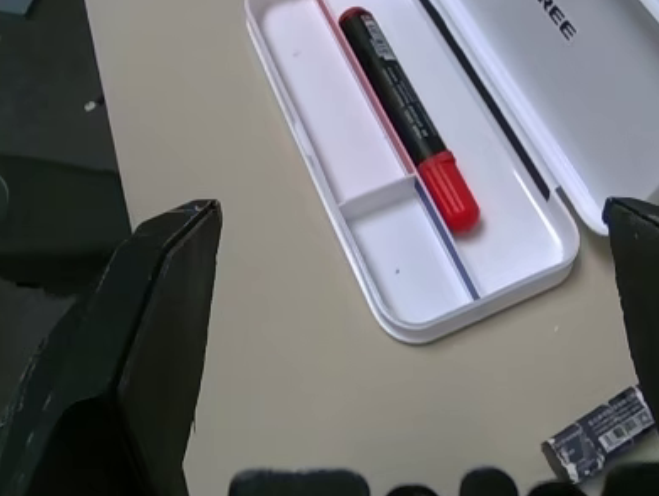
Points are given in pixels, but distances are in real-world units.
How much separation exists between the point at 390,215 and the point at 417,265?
25 mm

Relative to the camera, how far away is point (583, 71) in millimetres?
242

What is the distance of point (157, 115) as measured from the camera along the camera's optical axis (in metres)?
0.312

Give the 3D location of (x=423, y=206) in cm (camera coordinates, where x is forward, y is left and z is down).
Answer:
(28.0, -4.0, -1.8)

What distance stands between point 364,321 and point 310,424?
44 millimetres

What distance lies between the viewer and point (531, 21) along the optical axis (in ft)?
0.860

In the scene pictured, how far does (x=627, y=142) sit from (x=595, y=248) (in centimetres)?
5.6

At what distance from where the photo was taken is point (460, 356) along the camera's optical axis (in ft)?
0.842

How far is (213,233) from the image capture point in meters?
0.119

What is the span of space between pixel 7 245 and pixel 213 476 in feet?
0.912

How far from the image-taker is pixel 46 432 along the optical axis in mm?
74

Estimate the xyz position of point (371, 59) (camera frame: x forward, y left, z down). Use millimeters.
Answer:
(299, -19, -86)

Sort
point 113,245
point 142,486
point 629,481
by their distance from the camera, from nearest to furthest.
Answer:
point 629,481, point 142,486, point 113,245

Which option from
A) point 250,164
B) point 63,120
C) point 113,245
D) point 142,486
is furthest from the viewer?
point 63,120

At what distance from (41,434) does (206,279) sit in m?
0.044

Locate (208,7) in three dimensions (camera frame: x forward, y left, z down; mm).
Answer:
(338, 63, -125)

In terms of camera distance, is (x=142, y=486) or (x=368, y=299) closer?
(x=142, y=486)

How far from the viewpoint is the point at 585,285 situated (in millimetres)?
264

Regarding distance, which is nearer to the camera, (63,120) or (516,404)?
(516,404)

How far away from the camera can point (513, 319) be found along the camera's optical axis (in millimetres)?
261

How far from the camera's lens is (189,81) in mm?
319

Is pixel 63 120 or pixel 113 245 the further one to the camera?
pixel 63 120
